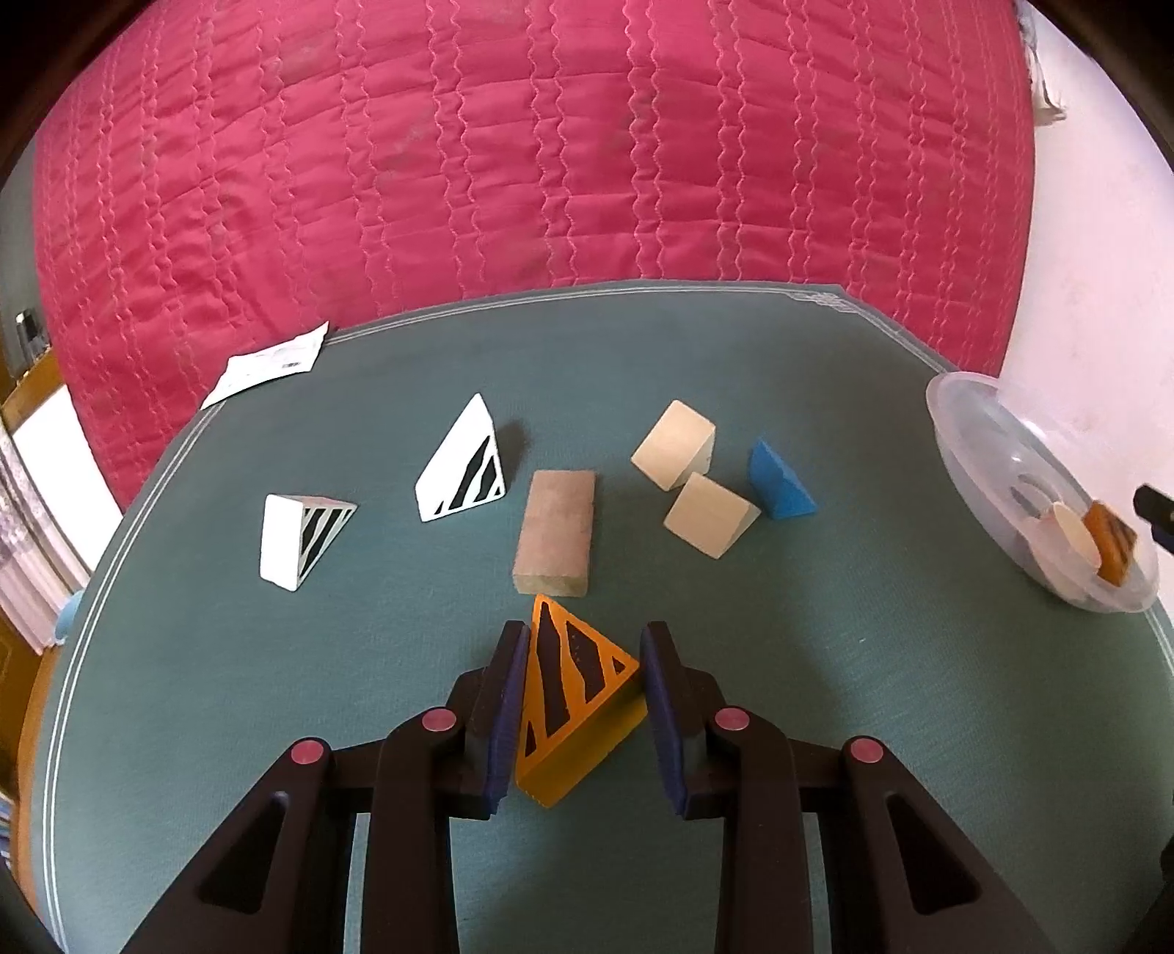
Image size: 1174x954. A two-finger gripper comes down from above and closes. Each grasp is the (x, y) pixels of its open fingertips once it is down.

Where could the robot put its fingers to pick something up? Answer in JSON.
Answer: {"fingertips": [[744, 464], [794, 522]]}

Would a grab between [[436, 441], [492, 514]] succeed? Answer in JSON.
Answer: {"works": true}

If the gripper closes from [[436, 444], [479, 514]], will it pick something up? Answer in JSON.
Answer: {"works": true}

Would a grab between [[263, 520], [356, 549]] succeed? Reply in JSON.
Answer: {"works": true}

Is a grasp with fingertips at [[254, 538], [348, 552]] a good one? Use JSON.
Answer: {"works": true}

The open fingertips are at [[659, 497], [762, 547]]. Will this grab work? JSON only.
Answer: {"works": true}

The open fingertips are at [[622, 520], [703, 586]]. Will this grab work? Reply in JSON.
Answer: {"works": false, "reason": "misses"}

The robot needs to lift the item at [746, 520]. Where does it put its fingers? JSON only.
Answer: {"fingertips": [[661, 492], [764, 548]]}

